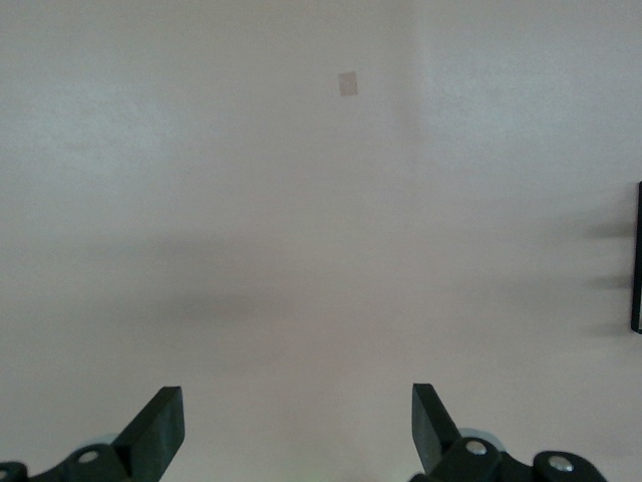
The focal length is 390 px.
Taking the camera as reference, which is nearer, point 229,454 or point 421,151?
point 421,151

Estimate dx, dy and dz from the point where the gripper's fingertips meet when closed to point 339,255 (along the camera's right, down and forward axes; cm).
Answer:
(3.3, -4.7, 40.2)

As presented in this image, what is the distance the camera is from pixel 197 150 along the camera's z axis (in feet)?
1.77

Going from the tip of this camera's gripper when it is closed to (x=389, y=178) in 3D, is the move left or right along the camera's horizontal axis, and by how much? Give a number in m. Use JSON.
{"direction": "right", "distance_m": 0.102}

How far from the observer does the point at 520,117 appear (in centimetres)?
52.6

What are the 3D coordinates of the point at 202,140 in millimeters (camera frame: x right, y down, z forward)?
(-169, -146, 538)

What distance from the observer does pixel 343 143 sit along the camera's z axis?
53.6cm

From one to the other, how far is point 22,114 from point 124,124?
142 millimetres

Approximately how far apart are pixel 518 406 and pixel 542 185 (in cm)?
34.4

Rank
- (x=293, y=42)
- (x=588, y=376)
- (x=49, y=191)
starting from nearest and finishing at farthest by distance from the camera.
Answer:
(x=293, y=42) → (x=49, y=191) → (x=588, y=376)

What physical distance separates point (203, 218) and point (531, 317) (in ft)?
1.67

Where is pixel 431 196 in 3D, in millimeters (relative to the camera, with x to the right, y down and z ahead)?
(152, -69, 548)

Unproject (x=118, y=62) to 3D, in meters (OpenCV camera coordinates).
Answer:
(-0.277, -0.246, 0.520)

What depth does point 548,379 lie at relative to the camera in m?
0.60

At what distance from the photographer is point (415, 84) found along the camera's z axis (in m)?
0.52

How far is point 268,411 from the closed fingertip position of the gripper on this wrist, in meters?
0.50

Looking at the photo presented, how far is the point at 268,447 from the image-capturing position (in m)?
0.63

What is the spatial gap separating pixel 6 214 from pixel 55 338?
19.9 cm

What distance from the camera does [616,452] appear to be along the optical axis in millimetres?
621

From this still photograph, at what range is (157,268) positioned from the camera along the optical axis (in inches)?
22.61

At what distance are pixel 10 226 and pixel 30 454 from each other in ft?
1.25

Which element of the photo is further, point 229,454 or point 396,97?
point 229,454

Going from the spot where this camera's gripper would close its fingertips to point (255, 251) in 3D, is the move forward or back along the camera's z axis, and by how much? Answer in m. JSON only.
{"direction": "forward", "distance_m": 0.403}

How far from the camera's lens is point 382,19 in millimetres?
504

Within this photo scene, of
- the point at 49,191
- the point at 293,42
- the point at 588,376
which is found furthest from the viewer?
the point at 588,376

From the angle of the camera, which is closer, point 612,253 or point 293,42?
point 293,42

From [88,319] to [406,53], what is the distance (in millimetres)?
602
